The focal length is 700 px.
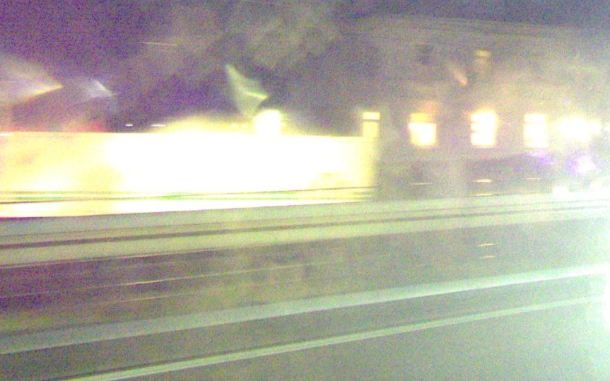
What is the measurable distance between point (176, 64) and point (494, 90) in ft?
79.8

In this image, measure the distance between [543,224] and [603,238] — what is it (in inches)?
67.5

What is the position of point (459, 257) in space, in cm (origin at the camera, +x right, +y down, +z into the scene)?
(173, 71, 767)

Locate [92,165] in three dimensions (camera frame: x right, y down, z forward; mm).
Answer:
(-2883, -340, 9785)

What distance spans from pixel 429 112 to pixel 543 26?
1175 cm

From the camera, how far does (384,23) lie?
133 feet

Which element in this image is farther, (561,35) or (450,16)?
(561,35)

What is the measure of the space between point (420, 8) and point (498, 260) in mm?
35248

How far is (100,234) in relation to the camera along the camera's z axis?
5.35 meters

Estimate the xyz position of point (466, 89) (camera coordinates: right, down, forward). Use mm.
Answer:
(9464, -5644, 39644)

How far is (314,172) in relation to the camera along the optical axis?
87.8 feet

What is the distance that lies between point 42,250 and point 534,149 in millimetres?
31596

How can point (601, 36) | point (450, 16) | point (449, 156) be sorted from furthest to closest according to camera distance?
point (601, 36) → point (450, 16) → point (449, 156)

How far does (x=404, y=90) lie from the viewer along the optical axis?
41.1 metres

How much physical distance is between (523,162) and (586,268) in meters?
34.6

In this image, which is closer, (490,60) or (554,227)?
(554,227)

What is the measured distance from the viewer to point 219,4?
25.5 m

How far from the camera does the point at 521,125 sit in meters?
44.4

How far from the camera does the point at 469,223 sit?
6.93m

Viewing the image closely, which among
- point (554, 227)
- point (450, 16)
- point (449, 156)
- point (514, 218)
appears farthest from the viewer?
point (450, 16)

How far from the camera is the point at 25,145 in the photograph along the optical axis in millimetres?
25426

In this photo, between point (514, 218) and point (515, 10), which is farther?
point (515, 10)

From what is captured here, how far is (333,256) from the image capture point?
26.8 meters
